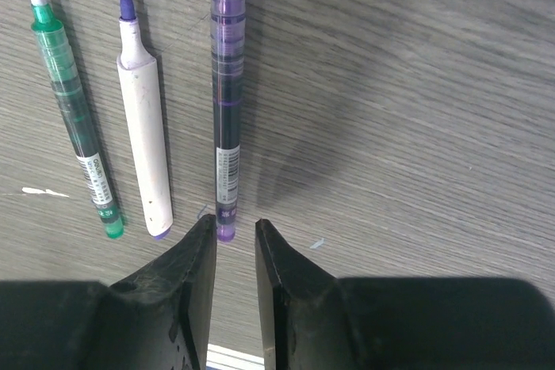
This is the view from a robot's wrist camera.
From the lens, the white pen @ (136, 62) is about 105 millimeters away.
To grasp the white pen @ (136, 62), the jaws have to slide left.
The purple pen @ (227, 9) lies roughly 88 millimeters from the fingertips.
